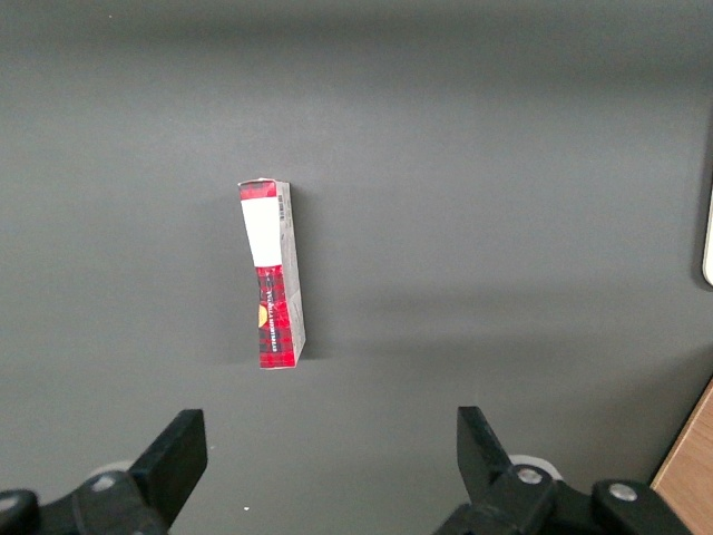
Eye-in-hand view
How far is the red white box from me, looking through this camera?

Looks like 42.8 centimetres.

